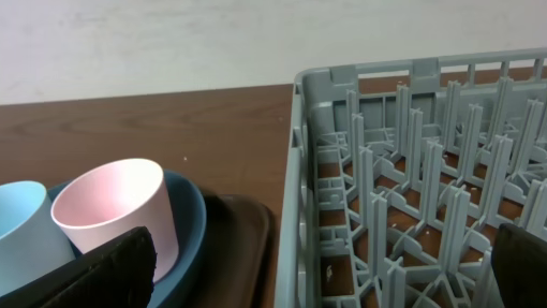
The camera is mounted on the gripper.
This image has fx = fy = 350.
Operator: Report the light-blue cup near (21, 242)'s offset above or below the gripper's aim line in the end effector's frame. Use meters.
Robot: Down 0.09 m
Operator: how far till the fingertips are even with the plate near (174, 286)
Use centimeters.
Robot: 9 cm
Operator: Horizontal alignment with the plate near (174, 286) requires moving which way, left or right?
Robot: Left
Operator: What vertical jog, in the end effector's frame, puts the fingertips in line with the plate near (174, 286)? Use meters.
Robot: Down 0.12 m
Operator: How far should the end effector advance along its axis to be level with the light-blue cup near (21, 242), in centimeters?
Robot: 10 cm
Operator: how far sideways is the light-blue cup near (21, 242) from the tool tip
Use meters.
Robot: Left 0.20 m
